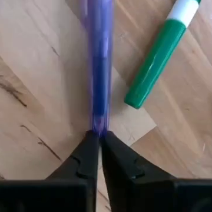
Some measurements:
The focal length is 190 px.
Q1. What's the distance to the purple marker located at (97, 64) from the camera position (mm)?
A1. 93 mm, roughly.

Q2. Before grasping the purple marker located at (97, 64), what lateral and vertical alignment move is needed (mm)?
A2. Move 4 mm left and 42 mm up to align with the purple marker located at (97, 64).

